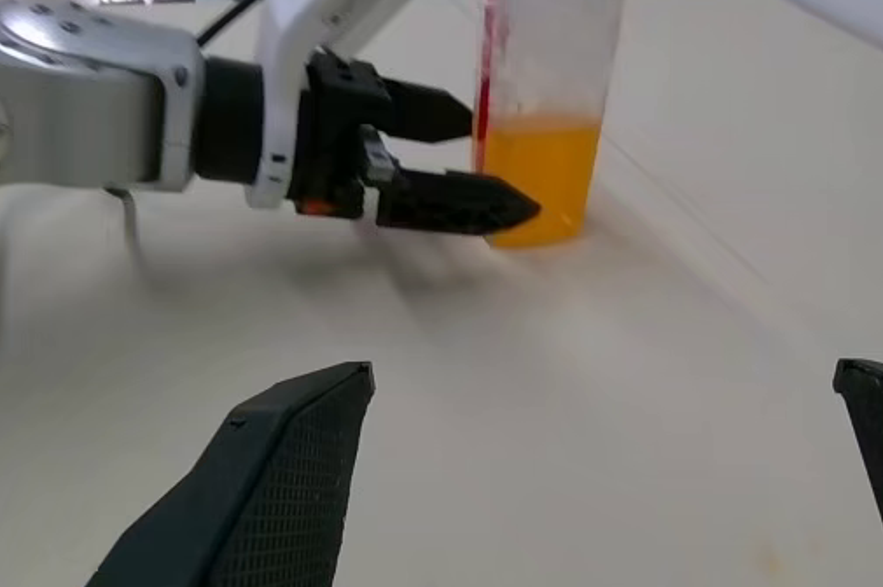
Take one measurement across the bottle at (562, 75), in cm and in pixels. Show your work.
Real span ≈ 5.8 cm
Opposite edges: (481, 67), (611, 80)
Span in pixels = √((611 - 481)² + (80 - 67)²) = 131 px
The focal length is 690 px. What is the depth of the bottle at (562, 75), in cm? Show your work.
Depth = focal length × real span / span in pixels = 690 × 5.8 / 131 = 30.5 cm
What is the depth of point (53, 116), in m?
0.226
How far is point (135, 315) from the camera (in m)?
0.275
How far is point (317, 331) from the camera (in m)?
0.280
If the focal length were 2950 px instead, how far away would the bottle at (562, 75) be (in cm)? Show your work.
Depth = focal length × real span / span in pixels = 2950 × 5.8 / 131 = 130.6 cm
